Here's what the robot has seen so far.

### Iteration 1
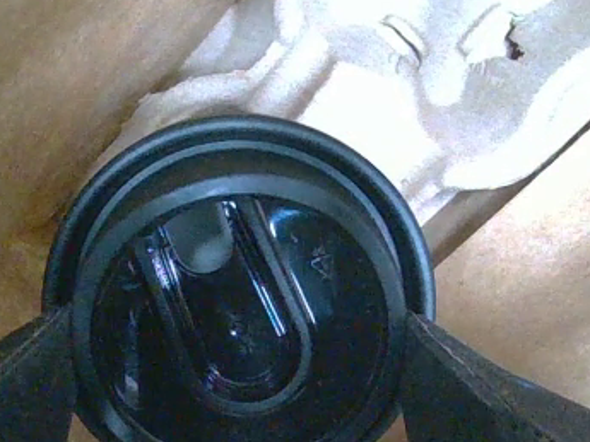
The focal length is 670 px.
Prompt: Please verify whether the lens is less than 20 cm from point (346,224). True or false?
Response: True

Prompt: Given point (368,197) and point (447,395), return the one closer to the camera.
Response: Point (447,395)

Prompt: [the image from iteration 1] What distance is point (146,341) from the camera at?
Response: 13.6 cm


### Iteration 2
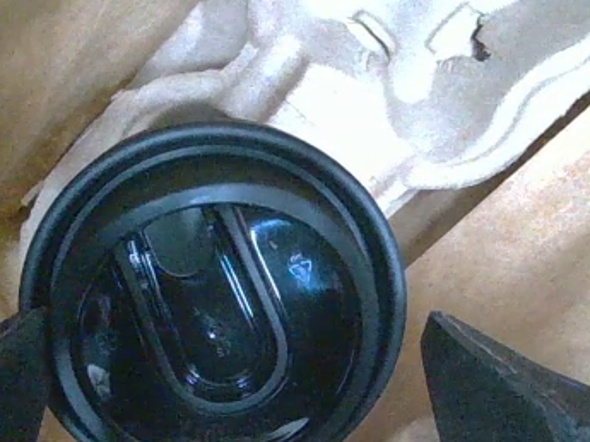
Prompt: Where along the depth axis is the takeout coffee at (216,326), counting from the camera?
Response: 14.2 cm

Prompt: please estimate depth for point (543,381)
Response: 10.4 cm

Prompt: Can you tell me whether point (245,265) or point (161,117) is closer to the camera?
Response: Point (245,265)

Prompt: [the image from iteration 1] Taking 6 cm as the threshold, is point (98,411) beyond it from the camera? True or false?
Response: True

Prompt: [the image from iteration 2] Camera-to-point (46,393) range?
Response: 14.3 cm

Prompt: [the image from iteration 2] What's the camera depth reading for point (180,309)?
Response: 14.0 cm

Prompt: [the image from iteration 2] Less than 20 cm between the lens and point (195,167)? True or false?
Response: True

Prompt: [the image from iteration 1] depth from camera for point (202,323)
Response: 13.7 cm

